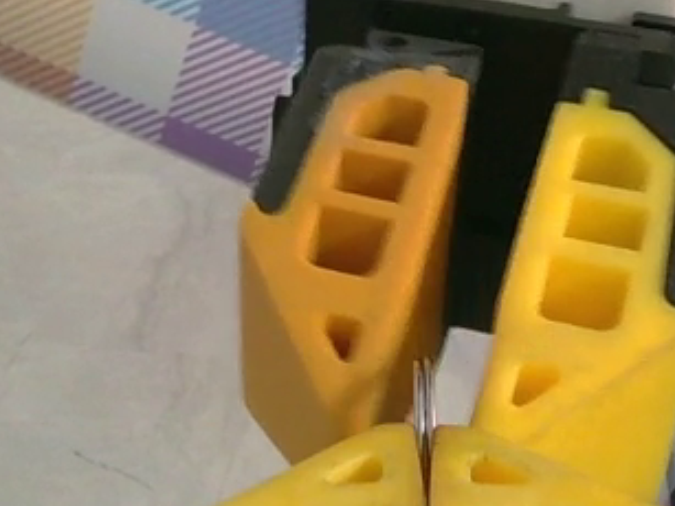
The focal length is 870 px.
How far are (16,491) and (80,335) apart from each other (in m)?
0.11

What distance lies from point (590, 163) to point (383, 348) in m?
0.05

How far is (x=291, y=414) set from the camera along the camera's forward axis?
0.371 ft

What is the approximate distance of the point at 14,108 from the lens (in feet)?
2.19

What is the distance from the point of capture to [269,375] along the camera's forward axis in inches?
4.61

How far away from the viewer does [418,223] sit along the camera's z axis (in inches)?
4.62

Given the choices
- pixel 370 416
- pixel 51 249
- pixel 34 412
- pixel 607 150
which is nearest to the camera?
pixel 370 416

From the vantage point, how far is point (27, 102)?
683 millimetres

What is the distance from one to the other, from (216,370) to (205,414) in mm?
35

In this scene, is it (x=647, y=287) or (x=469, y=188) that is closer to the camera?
(x=647, y=287)

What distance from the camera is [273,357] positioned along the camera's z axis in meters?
0.12

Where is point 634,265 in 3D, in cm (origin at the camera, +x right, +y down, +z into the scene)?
(3.8, 0.2, 11.0)

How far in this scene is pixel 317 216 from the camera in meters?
0.12

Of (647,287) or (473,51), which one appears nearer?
(647,287)

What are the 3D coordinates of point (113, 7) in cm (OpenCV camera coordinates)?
(-19.0, -20.9, 73.5)

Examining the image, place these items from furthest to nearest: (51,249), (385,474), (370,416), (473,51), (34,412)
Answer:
(51,249) > (34,412) > (473,51) > (370,416) > (385,474)

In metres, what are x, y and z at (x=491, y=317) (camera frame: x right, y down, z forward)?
(0.031, 0.013, 0.175)

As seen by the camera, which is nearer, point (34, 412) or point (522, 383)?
point (522, 383)

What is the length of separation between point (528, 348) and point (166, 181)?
0.58 m

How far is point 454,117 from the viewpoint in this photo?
130 mm

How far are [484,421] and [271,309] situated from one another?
31 millimetres

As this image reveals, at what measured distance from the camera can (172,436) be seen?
476 mm
